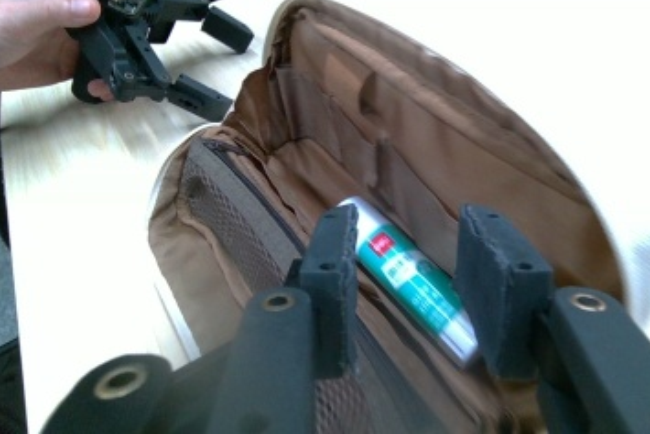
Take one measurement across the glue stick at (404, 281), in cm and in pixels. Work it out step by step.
Real size: about 2.2 cm
Endpoints: (392, 294), (428, 260)
Apparent size = sqrt((428 - 392)^2 + (294 - 260)^2) = 50 px
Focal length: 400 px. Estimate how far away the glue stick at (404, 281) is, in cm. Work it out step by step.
Distance = focal length * real size / apparent size = 400 * 2.2 / 50 = 17.6 cm
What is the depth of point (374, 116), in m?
0.175
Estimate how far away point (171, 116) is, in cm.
32.3
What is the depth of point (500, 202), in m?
0.123
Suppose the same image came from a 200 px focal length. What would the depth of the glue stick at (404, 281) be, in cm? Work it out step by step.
Distance = focal length * real size / apparent size = 200 * 2.2 / 50 = 8.8 cm
